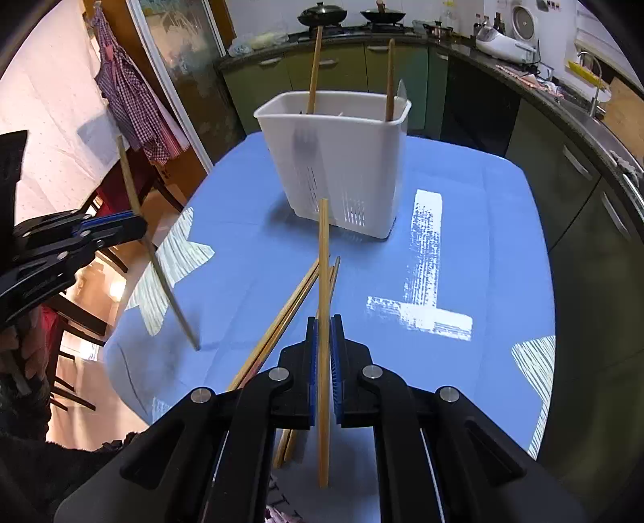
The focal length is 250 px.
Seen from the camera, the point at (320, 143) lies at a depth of 8 in.
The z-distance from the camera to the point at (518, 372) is 7 in.
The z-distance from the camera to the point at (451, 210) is 12 in.
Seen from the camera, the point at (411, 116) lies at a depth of 57 in.
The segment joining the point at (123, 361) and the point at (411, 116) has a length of 75 in.
